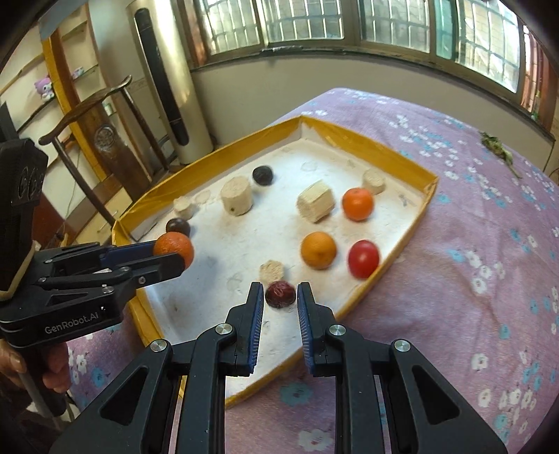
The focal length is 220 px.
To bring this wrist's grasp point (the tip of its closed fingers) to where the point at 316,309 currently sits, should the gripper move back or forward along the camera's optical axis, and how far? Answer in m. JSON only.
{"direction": "back", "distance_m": 0.034}

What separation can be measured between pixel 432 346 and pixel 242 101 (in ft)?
5.917

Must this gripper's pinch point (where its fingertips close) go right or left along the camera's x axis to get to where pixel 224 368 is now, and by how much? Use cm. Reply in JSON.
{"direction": "left", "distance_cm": 2.0}

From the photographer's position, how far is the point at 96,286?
8.4cm

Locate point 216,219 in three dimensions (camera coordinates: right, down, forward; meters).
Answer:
(-0.069, -0.015, 0.236)

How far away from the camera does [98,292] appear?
7.3 centimetres

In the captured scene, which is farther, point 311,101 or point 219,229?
point 311,101

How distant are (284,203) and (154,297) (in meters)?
0.173

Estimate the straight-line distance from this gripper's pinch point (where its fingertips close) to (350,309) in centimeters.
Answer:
5.5

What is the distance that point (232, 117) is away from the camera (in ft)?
5.394

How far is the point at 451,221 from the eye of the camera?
0.196 m

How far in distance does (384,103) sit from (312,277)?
1.561 feet

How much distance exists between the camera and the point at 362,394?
4.5 cm

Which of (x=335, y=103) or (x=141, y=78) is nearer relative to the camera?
(x=335, y=103)

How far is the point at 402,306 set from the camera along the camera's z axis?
15.4 cm

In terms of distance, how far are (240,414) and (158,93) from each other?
189.4 centimetres

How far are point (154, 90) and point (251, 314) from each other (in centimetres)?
188.5

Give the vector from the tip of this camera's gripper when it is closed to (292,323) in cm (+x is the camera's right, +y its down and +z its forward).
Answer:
(1.1, 3.5, 3.0)

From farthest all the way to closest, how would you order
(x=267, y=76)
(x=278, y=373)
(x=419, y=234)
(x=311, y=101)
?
1. (x=267, y=76)
2. (x=311, y=101)
3. (x=419, y=234)
4. (x=278, y=373)

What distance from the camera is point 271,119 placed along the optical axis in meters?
1.483

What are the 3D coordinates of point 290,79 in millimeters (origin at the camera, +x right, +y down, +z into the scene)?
(84, -1012, 1145)

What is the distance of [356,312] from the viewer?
16.0 cm

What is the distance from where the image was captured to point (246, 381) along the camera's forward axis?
0.133 m

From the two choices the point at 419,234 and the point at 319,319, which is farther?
the point at 419,234

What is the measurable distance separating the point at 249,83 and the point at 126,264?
5.416 feet

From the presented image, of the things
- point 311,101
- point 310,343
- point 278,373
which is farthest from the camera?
point 311,101

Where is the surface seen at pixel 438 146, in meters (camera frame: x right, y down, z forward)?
(0.308, -0.167, 0.301)
